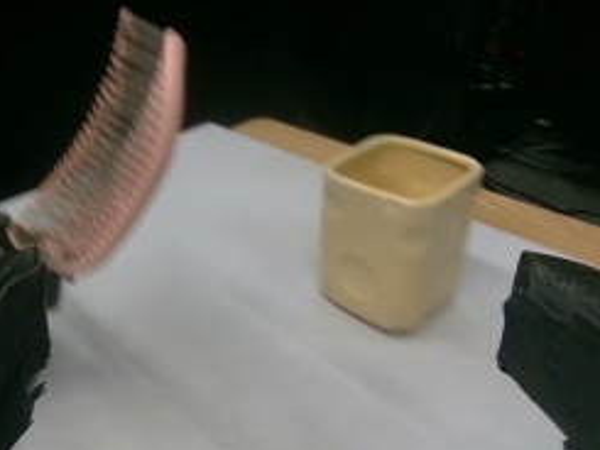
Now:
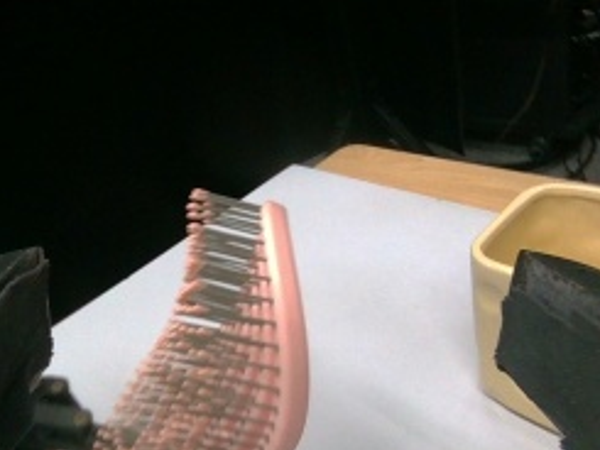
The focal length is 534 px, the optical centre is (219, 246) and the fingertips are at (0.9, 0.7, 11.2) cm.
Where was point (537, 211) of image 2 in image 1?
[382, 157]
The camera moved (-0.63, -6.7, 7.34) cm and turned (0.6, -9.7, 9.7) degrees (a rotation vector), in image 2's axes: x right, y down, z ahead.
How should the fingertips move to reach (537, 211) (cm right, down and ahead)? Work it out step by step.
In image 1: (382, 157)
Lens distortion: small
Without the rotation = (382, 157) rotated by (-0.6, 9.7, -9.7) degrees = (468, 121)
Parallax in y = 121 - 211 = -90 px
Pixels from centre = 121 - 246 = -125 px
Depth = (focal length * move down - pixels from centre * move ahead) / parallax = (534 * (-6.7) - (-125) * 7.34) / (-90) = (-3577.8 - (-917.5)) / (-90) = -2660.3 / (-90) = 29.6 cm
Right of the camera ~ 17.8 cm
Down from the camera ~ -1.9 cm
From the fingertips = (right, down, depth) - fingertips = (17.8, -1.9, 29.6) - (0.9, 0.7, 11.2) = (16.9, -2.6, 18.4) cm
Between the fingers? no
